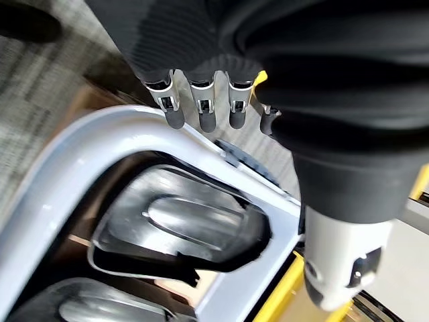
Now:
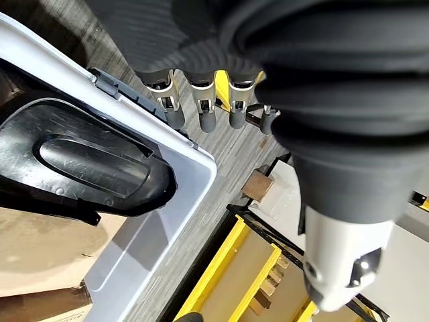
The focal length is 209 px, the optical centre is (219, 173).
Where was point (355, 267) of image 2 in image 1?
on the gripper
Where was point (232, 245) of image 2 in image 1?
[290, 286]
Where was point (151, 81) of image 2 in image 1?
on the gripper
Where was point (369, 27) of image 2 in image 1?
on the gripper
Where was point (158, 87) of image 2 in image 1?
on the gripper
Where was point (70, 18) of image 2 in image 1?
hidden
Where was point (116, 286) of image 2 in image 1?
out of view
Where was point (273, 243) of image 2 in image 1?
hidden
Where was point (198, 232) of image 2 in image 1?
hidden
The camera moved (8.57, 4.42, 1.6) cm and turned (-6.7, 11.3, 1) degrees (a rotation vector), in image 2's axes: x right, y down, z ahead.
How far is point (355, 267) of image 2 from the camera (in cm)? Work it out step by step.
Match in image 1: it moves with the camera, so can't triangulate
Estimated depth ≈ 6.9 cm
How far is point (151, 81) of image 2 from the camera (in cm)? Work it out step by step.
Match in image 1: it moves with the camera, so can't triangulate
Estimated depth ≈ 12.0 cm
